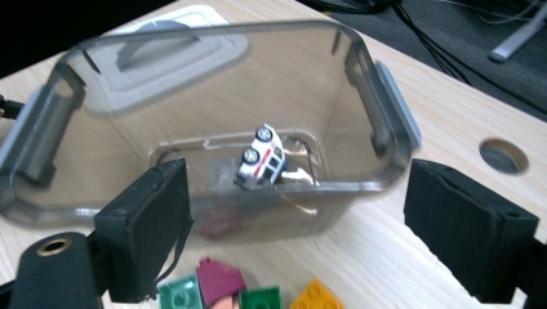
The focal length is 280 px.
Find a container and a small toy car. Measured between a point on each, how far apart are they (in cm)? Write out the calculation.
Container: at (281, 67), depth: about 26.8 cm
Small toy car: at (262, 164), depth: about 26.0 cm
Gap across the image: about 9.4 cm
Depth gap = 26.8 - 26.0 = 0.8 cm
Straight-line distance = sqrt(gap across the image^2 + depth gap^2) = sqrt(9.4^2 + 0.8^2) = 9.4 cm
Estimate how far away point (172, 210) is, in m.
0.081
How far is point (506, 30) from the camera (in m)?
1.512
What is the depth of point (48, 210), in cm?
14.3
